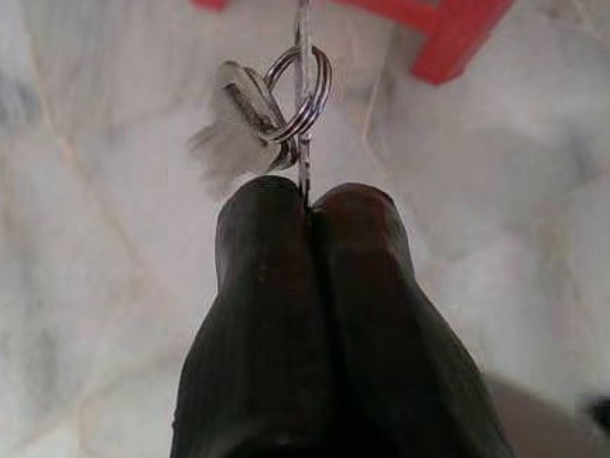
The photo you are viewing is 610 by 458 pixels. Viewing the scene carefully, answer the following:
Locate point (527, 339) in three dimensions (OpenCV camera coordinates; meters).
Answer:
(0.254, 0.126, 0.674)

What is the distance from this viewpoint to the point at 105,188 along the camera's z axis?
24.41 inches

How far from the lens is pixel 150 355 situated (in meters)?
0.63

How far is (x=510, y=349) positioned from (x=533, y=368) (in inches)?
1.32

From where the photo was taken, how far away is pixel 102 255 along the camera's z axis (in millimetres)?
621

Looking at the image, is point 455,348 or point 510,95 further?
point 510,95

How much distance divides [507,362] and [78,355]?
483mm

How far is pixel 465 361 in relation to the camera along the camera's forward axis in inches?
2.59

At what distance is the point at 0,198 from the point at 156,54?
0.24 m

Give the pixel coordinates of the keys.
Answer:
(266, 113)

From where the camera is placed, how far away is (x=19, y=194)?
0.62m

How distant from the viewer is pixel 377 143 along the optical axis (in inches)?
25.74

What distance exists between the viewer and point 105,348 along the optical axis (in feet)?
2.05

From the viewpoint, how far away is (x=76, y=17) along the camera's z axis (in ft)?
2.05

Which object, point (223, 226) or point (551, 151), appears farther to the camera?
point (551, 151)

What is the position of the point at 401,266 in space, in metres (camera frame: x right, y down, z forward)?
(0.012, 0.005, 0.074)

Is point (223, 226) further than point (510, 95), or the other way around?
point (510, 95)

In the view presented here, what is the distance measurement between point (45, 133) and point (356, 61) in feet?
1.19
